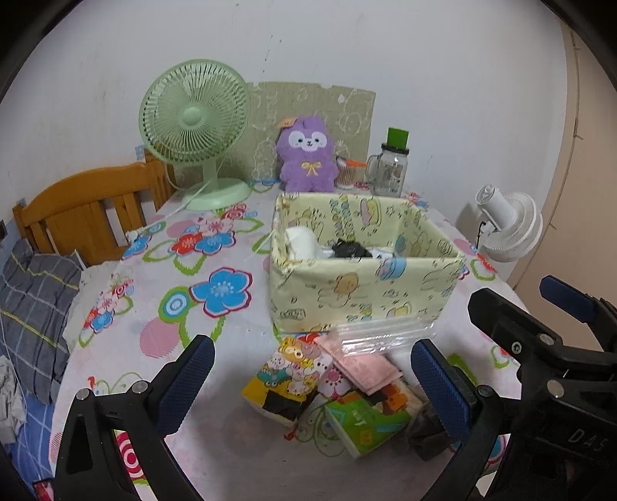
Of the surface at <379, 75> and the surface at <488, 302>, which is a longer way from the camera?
The surface at <379, 75>
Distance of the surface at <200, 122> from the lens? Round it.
32 cm
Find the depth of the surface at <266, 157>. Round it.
59 cm
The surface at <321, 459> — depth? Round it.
15 cm
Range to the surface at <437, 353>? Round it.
9 cm
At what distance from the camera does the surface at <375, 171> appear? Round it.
55 cm
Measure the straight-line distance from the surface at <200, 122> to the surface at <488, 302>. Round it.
45 cm
